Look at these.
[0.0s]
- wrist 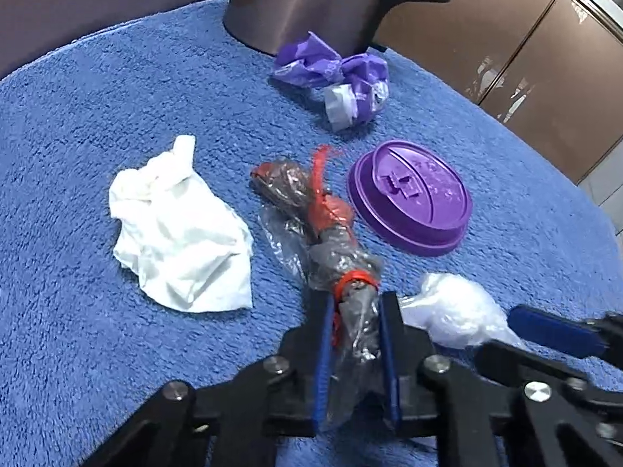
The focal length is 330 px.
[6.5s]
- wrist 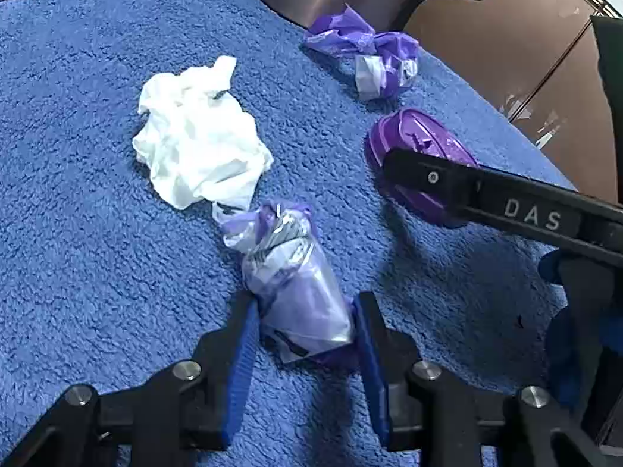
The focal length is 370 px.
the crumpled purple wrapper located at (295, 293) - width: 0.026 m
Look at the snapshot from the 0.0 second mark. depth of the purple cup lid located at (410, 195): 0.190 m
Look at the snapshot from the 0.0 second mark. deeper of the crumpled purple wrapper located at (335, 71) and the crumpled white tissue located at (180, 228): the crumpled purple wrapper
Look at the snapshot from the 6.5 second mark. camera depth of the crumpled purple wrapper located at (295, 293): 0.110 m
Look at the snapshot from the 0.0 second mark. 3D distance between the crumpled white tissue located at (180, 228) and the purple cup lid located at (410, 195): 0.125 m
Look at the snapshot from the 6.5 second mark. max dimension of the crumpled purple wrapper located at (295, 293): 0.051 m
